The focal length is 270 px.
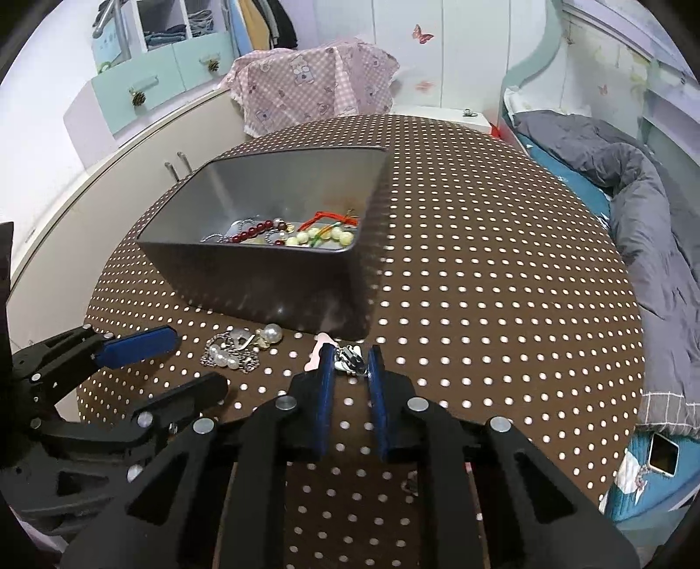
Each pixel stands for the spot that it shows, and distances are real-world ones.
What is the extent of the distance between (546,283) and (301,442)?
17.9cm

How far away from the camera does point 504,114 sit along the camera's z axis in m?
1.128

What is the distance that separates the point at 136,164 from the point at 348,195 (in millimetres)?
783

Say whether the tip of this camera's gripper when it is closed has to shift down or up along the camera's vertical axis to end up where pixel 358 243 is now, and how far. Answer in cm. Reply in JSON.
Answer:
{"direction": "up", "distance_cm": 5.2}

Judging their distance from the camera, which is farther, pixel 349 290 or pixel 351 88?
pixel 351 88

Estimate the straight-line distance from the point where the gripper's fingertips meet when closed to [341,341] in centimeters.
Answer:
2.0

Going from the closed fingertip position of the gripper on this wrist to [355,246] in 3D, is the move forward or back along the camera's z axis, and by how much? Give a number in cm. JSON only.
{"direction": "back", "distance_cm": 3.2}

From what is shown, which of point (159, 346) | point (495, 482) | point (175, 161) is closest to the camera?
point (495, 482)

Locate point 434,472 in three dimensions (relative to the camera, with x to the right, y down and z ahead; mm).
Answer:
(20, 44, 50)

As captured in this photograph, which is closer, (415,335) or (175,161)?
(415,335)

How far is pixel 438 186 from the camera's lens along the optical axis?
228 millimetres

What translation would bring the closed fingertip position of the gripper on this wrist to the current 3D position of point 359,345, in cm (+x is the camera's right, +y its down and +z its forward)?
(0.5, -0.4, 1.5)

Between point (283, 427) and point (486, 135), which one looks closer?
point (283, 427)

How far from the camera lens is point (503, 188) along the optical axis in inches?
8.68

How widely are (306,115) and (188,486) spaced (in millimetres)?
1146

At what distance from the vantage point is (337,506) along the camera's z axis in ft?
0.305

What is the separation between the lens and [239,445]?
0.063 metres

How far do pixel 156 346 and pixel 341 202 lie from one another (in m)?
0.158

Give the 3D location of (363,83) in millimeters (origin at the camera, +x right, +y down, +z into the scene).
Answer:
(63, -877, 932)

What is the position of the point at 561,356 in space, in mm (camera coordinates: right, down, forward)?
(125, 42, 119)

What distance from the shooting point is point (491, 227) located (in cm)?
18.8

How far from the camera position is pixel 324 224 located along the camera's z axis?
19.7 cm

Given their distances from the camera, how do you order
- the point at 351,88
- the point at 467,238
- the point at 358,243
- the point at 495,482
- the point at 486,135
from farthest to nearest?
the point at 351,88 > the point at 486,135 > the point at 467,238 > the point at 358,243 > the point at 495,482

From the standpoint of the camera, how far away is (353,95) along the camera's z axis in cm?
81.6

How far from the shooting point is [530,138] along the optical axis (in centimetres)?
90.8

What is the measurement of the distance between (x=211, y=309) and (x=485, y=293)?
0.180 metres

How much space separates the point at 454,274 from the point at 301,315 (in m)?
0.099
